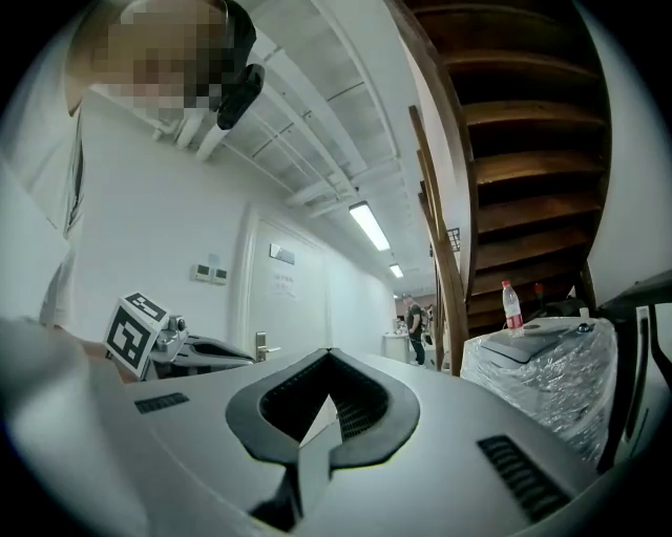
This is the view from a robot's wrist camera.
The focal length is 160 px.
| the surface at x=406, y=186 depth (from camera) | 1.357 m |
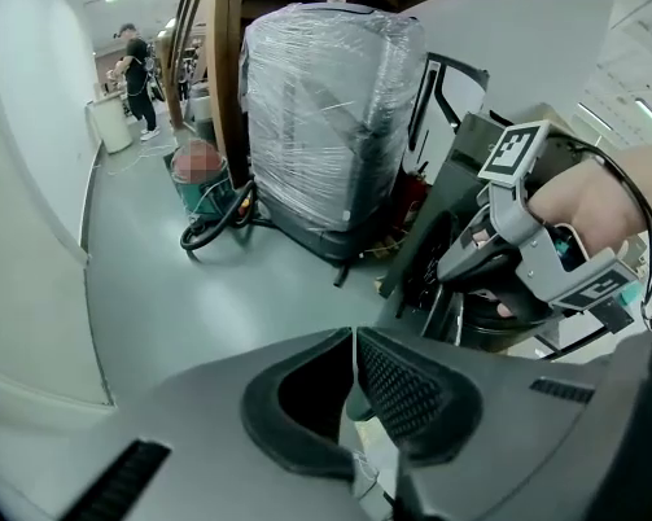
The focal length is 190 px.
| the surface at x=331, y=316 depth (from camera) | 0.880 m |
